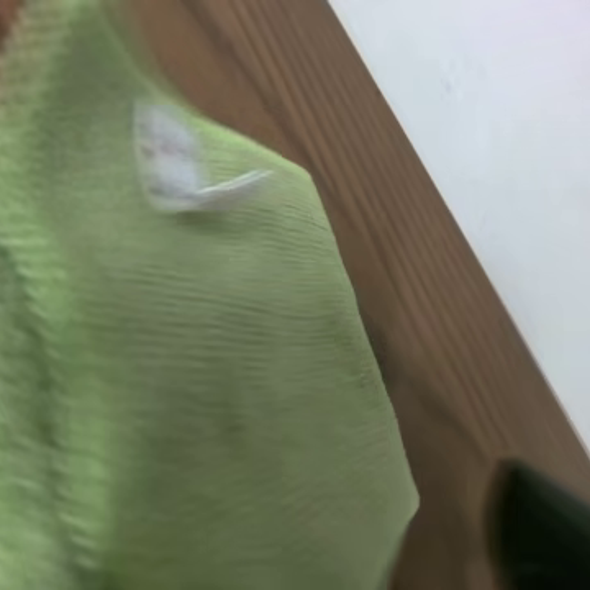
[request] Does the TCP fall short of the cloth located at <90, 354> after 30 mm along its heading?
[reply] yes
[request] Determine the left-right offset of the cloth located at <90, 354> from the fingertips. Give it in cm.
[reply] 5.6 cm to the left, more or less.
